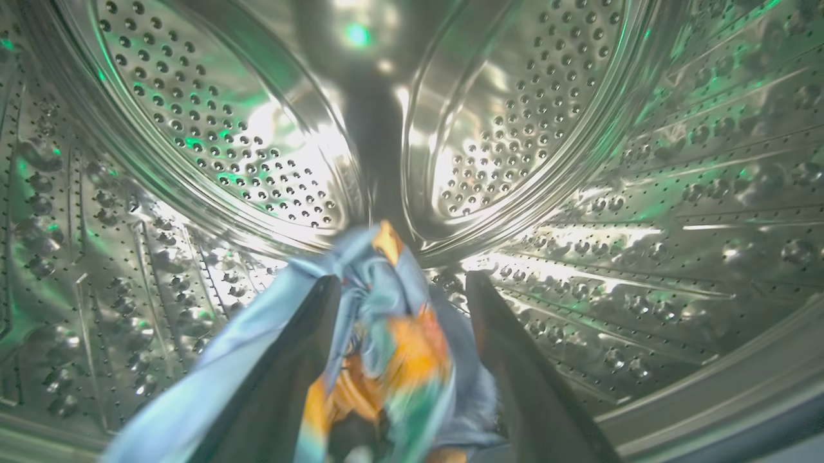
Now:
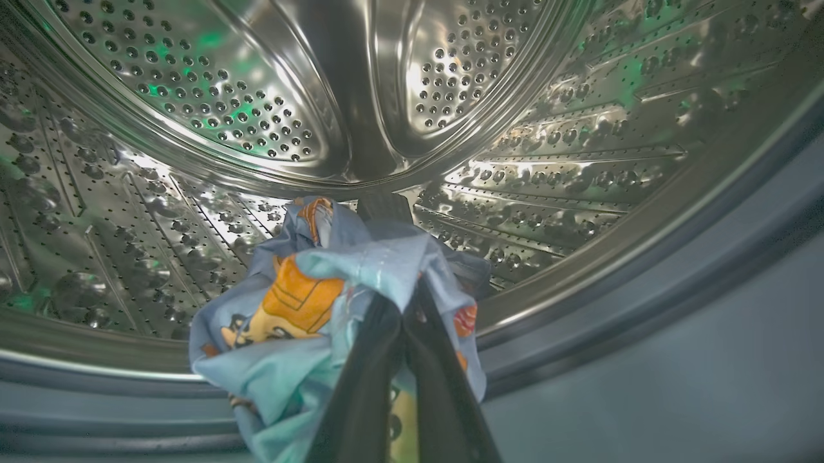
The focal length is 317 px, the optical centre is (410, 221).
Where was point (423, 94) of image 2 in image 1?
[451, 182]
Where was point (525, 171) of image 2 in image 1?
[549, 276]
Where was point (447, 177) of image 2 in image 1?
[464, 265]
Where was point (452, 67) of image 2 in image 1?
[483, 161]
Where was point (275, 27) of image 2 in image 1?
[315, 106]
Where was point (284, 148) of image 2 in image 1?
[305, 214]
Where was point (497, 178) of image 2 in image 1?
[517, 277]
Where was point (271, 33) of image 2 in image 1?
[310, 111]
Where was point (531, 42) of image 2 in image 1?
[565, 148]
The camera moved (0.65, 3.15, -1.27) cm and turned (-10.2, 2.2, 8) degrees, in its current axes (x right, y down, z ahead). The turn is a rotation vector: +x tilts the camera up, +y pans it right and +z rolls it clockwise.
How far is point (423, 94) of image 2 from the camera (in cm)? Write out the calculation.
Same point in image 1: (451, 182)
Lens distortion: small
Without the rotation = (451, 182) rotated by (10.2, -2.2, -8) degrees = (430, 118)
Parallax in y = 118 - 94 = 24 px
Pixels from centre = 118 - 221 = -103 px
Depth = (focal length · move down - pixels from centre · move ahead) / parallax = (317 · 3.15 - (-103) · (-1.27)) / 24 = (998.55 - 130.81) / 24 = 867.74 / 24 = 36.2 cm
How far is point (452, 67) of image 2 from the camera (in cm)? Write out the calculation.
Same point in image 1: (483, 161)
Lens distortion: small
Without the rotation = (483, 161) rotated by (10.2, -2.2, -8) degrees = (460, 91)
Parallax in y = 91 - 67 = 24 px
Pixels from centre = 91 - 221 = -130 px
Depth = (focal length · move down - pixels from centre · move ahead) / parallax = (317 · 3.15 - (-130) · (-1.27)) / 24 = (998.55 - 165.1) / 24 = 833.45 / 24 = 34.7 cm
